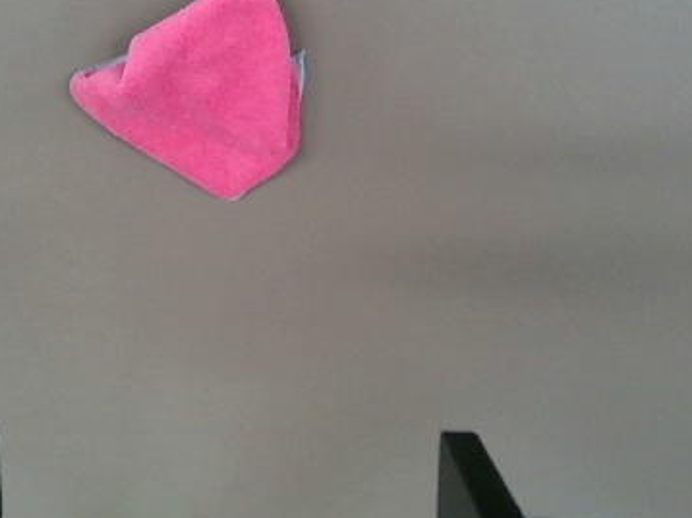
### how about the towel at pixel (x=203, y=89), up or down from the tool axis in the gripper cam?
up

### sideways move needed to align with the towel? Use centimetres.
3.7 centimetres to the left

